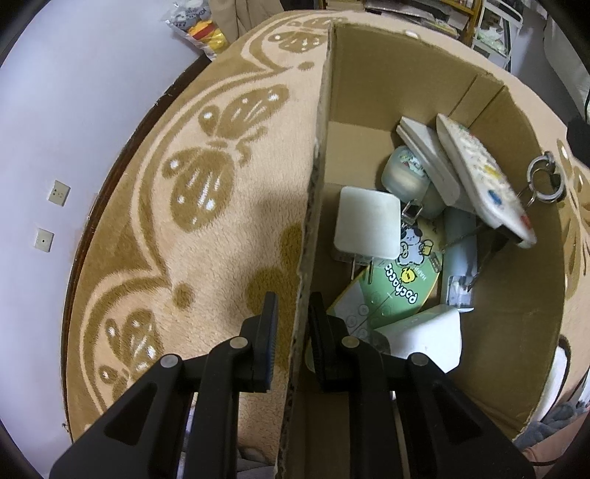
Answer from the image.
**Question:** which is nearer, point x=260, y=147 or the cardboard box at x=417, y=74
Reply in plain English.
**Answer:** Weighing point x=260, y=147 against the cardboard box at x=417, y=74 for camera distance, the nearer is the cardboard box at x=417, y=74.

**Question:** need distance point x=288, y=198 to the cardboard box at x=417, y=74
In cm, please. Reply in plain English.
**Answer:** The actual distance between point x=288, y=198 and the cardboard box at x=417, y=74 is close to 15.1 cm.

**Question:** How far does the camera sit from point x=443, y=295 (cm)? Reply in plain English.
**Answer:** Point x=443, y=295 lies at roughly 15.2 cm from the camera.

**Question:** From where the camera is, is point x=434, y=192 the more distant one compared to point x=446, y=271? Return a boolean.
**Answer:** False

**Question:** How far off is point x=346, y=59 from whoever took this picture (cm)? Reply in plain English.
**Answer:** In this image, the depth of point x=346, y=59 is roughly 12.1 cm.

